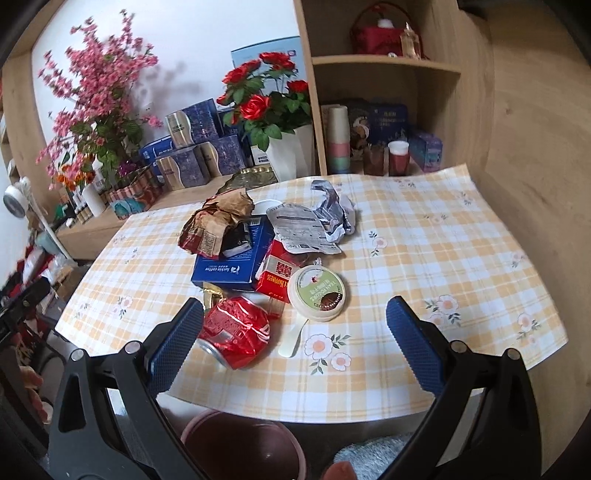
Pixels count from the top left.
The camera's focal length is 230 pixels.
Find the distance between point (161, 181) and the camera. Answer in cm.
92.7 centimetres
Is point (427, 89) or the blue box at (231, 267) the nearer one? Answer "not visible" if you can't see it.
the blue box at (231, 267)
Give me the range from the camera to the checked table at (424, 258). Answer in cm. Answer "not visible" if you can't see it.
37.3 centimetres
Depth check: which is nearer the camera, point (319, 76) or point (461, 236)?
point (461, 236)
